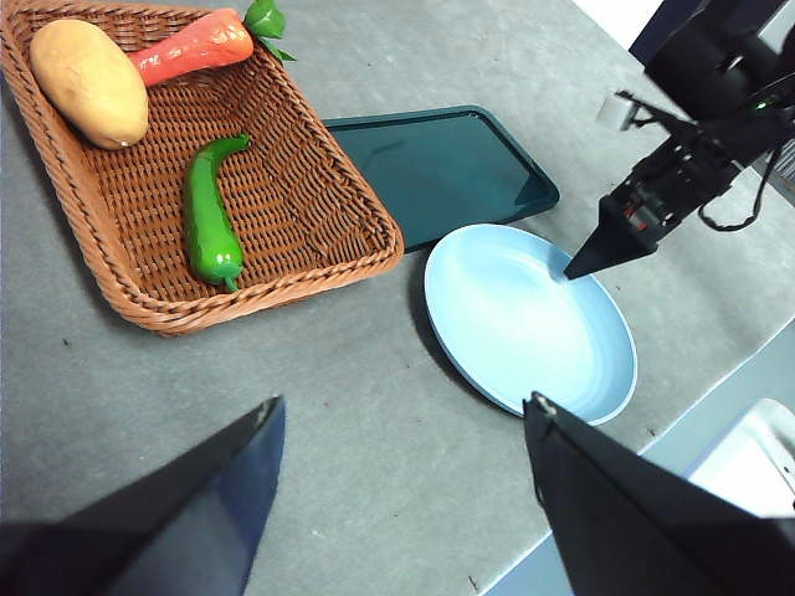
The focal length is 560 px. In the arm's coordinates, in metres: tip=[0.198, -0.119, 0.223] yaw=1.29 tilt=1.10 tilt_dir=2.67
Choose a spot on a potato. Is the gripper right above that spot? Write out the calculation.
Potato: pixel (86, 83)
Spot straight below the gripper: below the picture
Error right in the picture ≈ -0.166 m
Error up in the picture ≈ 0.270 m
Picture right, in the arm's axes = (cos(yaw), sin(yaw)) = (cos(1.29), sin(1.29)) = (0.277, 0.961)
Picture up, in the arm's axes = (-sin(yaw), cos(yaw)) = (-0.961, 0.277)
Move = error right * picture right + error up * picture up = -0.166 * (0.277, 0.961) + 0.270 * (-0.961, 0.277) = (-0.305, -0.085) m
Goal = tip + move = (0.198, -0.119) + (-0.305, -0.085) = (-0.107, -0.204) m
Length of the move = sqrt((-0.305)^2 + (-0.085)^2) = 0.317 m
Lined up (within 0.02 m)? 0.317 >= 0.02, so no
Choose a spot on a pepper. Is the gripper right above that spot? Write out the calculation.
Pepper: pixel (210, 217)
Spot straight below the gripper: below the picture
Error right in the picture ≈ -0.075 m
Error up in the picture ≈ 0.215 m
Picture right, in the arm's axes = (cos(yaw), sin(yaw)) = (cos(1.29), sin(1.29)) = (0.277, 0.961)
Picture up, in the arm's axes = (-sin(yaw), cos(yaw)) = (-0.961, 0.277)
Move = error right * picture right + error up * picture up = -0.075 * (0.277, 0.961) + 0.215 * (-0.961, 0.277) = (-0.227, -0.013) m
Goal = tip + move = (0.198, -0.119) + (-0.227, -0.013) = (-0.029, -0.132) m
Length of the move = sqrt((-0.227)^2 + (-0.013)^2) = 0.227 m
Lined up (within 0.02 m)? 0.227 >= 0.02, so no
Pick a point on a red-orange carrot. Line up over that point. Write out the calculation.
Red-orange carrot: pixel (191, 47)
Spot straight below the gripper: below the picture
Error right in the picture ≈ -0.124 m
Error up in the picture ≈ 0.368 m
Picture right, in the arm's axes = (cos(yaw), sin(yaw)) = (cos(1.29), sin(1.29)) = (0.277, 0.961)
Picture up, in the arm's axes = (-sin(yaw), cos(yaw)) = (-0.961, 0.277)
Move = error right * picture right + error up * picture up = -0.124 * (0.277, 0.961) + 0.368 * (-0.961, 0.277) = (-0.388, -0.017) m
Goal = tip + move = (0.198, -0.119) + (-0.388, -0.017) = (-0.190, -0.136) m
Length of the move = sqrt((-0.388)^2 + (-0.017)^2) = 0.388 m
Lined up before the move (within 0.02 m)? 0.388 >= 0.02, so no
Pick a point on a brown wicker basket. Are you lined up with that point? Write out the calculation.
Brown wicker basket: pixel (323, 160)
Spot straight below the gripper: below the picture
Error right in the picture ≈ -0.010 m
Error up in the picture ≈ 0.293 m
Picture right, in the arm's axes = (cos(yaw), sin(yaw)) = (cos(1.29), sin(1.29)) = (0.277, 0.961)
Picture up, in the arm's axes = (-sin(yaw), cos(yaw)) = (-0.961, 0.277)
Move = error right * picture right + error up * picture up = -0.010 * (0.277, 0.961) + 0.293 * (-0.961, 0.277) = (-0.284, 0.072) m
Goal = tip + move = (0.198, -0.119) + (-0.284, 0.072) = (-0.086, -0.047) m
Length of the move = sqrt((-0.284)^2 + 0.072^2) = 0.293 m
Lined up (within 0.02 m)? 0.293 >= 0.02, so no
